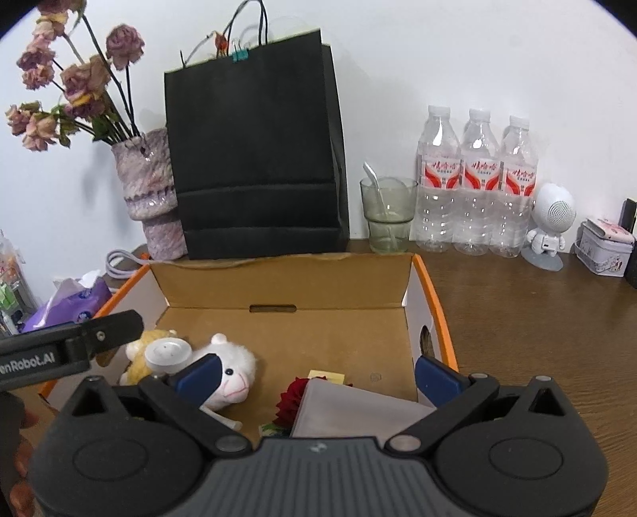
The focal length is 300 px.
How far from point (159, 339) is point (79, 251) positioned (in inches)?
32.52

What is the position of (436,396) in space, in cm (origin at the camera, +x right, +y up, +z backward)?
(4.6, -4.4, -10.5)

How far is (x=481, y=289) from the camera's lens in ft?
1.135

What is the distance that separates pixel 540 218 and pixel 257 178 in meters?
0.425

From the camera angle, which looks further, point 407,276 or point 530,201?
point 530,201

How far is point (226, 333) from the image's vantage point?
0.320 meters

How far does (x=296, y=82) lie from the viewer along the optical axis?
28.8 cm

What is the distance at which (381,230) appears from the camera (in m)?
0.423

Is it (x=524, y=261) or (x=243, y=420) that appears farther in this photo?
(x=524, y=261)

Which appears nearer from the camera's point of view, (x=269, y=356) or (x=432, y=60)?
(x=269, y=356)

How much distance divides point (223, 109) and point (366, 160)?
22.9 centimetres

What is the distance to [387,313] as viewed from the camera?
0.322 metres

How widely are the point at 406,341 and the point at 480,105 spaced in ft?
1.193

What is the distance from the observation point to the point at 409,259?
0.957ft

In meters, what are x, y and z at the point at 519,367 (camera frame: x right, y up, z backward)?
(0.197, -0.079, -0.235)

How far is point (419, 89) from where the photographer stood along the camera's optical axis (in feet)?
1.137

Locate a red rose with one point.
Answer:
[292, 400]

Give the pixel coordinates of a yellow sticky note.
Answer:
[327,375]

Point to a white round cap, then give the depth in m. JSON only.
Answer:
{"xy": [166, 353], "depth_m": 0.214}

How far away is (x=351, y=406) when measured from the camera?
156mm

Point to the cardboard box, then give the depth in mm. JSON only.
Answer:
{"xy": [287, 278], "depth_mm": 322}
